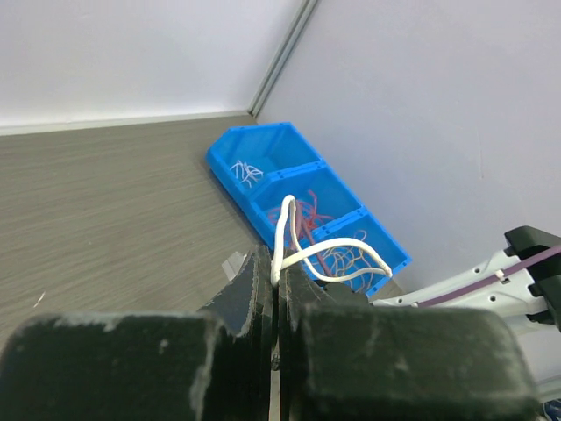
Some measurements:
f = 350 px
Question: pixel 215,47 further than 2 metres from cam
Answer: no

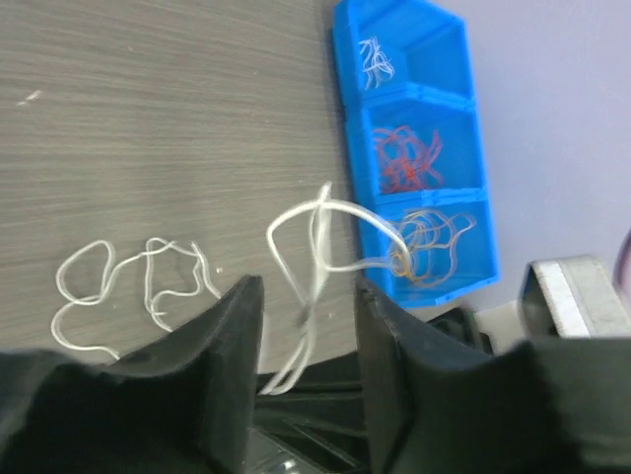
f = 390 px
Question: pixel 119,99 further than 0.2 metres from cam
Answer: yes

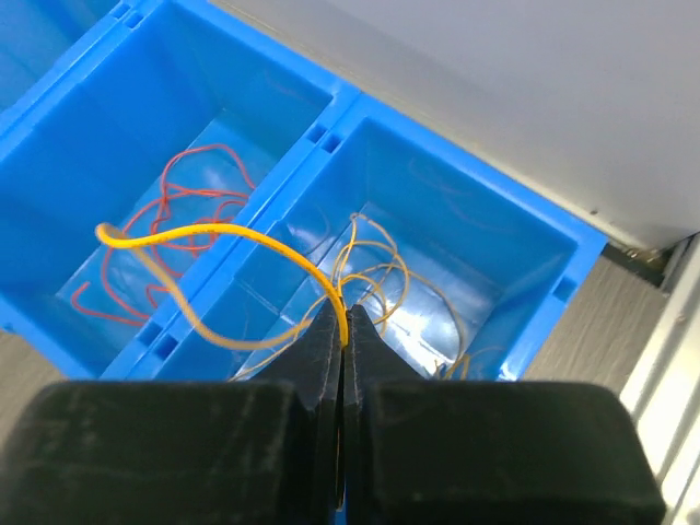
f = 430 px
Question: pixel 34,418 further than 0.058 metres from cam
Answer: no

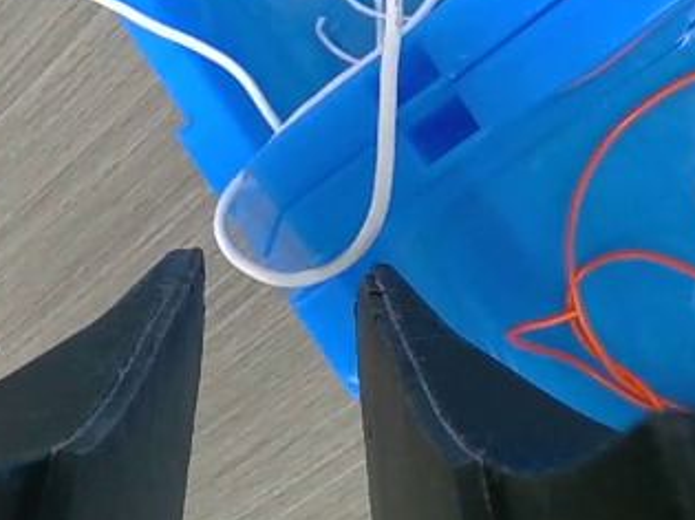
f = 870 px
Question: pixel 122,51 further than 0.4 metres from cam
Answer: no

